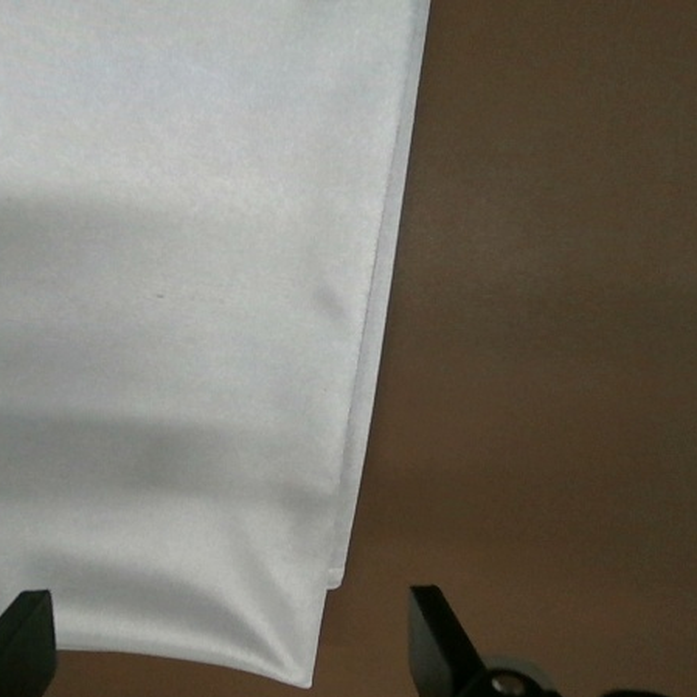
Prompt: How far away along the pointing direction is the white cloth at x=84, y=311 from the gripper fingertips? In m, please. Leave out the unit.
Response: 0.077

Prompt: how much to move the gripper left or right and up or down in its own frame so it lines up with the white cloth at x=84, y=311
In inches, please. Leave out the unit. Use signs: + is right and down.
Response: (-2.4, -3.0)

